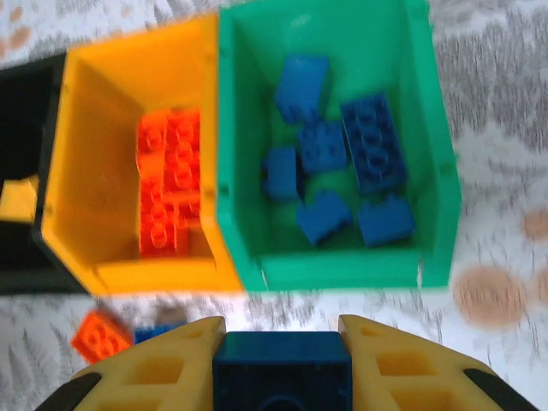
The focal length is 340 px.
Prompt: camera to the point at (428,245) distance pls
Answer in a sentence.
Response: In camera coordinates, the point at (428,245) has a depth of 18.1 centimeters.

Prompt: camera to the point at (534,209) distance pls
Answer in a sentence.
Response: In camera coordinates, the point at (534,209) has a depth of 20.9 centimeters.

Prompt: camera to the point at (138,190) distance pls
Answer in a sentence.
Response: In camera coordinates, the point at (138,190) has a depth of 28.8 centimeters.

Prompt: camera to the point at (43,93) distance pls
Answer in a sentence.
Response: In camera coordinates, the point at (43,93) has a depth of 28.2 centimeters.

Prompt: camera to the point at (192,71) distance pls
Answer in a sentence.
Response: In camera coordinates, the point at (192,71) has a depth of 25.6 centimeters.

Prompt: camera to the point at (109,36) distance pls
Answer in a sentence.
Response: In camera coordinates, the point at (109,36) has a depth of 34.8 centimeters.

